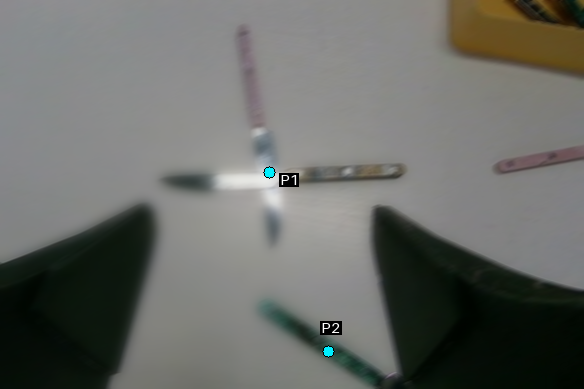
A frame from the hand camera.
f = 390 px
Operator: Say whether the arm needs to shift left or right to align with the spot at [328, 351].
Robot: right
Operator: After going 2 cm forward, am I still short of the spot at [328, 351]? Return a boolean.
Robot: False
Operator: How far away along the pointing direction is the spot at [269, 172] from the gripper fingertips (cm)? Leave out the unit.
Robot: 15.5
